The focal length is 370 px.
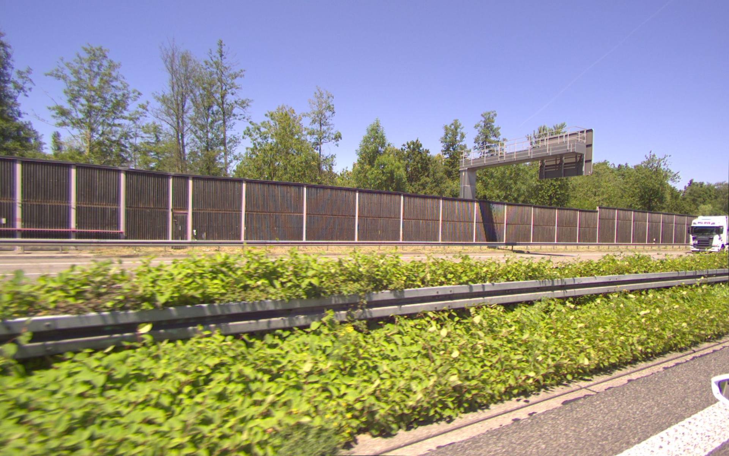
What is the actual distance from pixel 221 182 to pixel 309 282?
20712 millimetres

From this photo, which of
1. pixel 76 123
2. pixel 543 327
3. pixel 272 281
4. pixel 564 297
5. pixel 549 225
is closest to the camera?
pixel 272 281

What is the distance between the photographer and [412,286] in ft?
15.6

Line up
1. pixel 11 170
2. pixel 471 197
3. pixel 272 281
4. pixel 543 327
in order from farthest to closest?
pixel 471 197
pixel 11 170
pixel 543 327
pixel 272 281

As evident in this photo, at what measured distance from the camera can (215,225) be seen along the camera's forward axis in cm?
2244

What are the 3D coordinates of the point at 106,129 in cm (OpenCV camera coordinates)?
(-1656, -622, 2376)

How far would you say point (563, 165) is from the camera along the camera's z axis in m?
27.2

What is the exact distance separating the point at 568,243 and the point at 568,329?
41.0 m

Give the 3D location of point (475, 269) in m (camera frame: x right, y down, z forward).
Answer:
(1.52, 0.53, 5.25)

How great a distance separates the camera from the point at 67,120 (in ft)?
84.0

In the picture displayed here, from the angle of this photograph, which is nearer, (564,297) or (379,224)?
(564,297)

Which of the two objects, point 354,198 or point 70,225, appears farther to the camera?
point 354,198

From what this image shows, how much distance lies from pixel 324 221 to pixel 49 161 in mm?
14890

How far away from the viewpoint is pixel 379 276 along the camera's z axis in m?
4.43

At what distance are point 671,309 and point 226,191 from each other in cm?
2171

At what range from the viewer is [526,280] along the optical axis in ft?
18.3

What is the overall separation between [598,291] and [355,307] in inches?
207

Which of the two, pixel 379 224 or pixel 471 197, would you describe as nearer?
pixel 379 224

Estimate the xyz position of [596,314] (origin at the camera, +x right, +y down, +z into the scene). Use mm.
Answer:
(3410, 1200, 5557)

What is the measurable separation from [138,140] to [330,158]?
43.3 ft

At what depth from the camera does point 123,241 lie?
727 inches

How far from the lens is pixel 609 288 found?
6.79 meters

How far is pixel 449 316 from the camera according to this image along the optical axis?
470cm
